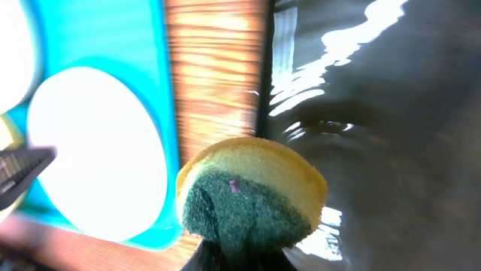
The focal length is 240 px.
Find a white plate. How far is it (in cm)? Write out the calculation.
Position in the image: (104, 178)
Edges: (75, 68), (121, 239)
Apparent span = √((121 - 75)² + (239 - 68)²) = 177 px
Actual span ≈ 20.7 cm
Distance from the camera = focal length · actual span / apparent span = 240 · 20.7 / 177 = 28.1 cm
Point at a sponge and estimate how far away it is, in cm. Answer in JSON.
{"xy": [252, 189], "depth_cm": 7.2}
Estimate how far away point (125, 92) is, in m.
0.251
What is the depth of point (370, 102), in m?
0.170
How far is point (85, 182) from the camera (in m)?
0.305
